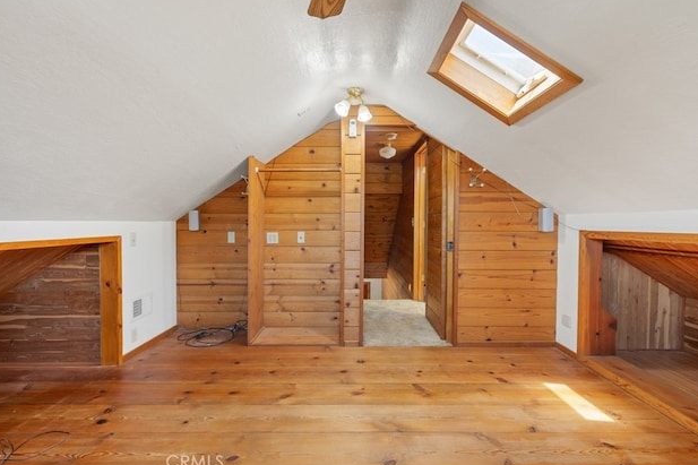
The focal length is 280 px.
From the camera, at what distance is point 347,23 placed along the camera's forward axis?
4.81 ft

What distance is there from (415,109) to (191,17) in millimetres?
1658

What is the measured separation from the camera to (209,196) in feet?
9.32

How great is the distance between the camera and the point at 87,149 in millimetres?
1368

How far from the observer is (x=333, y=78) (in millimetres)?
2035

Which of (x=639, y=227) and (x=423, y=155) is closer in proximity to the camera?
(x=639, y=227)

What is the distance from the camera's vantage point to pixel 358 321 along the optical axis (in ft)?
8.41

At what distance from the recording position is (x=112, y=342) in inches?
86.2

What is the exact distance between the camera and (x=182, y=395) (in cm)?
182

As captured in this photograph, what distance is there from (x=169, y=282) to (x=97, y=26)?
2.43 meters

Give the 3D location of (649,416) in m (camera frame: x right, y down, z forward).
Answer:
(1.77, 1.08, 1.62)

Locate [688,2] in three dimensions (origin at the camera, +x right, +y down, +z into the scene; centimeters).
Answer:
(99, -67, 79)

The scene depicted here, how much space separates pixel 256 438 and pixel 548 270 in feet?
8.70

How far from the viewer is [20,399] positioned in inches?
69.3

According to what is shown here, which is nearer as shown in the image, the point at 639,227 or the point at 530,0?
the point at 530,0

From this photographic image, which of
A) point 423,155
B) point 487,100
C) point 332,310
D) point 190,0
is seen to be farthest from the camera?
point 423,155

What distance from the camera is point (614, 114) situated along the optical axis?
1247 millimetres

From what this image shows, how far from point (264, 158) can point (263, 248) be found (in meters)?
0.90

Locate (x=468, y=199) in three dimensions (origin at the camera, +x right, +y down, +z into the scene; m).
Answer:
(1.10, -0.30, 2.52)

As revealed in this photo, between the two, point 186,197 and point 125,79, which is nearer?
point 125,79

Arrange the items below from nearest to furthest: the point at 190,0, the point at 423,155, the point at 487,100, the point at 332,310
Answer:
the point at 190,0, the point at 487,100, the point at 332,310, the point at 423,155

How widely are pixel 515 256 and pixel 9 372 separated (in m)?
4.13

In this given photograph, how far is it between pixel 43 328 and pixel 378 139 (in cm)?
366
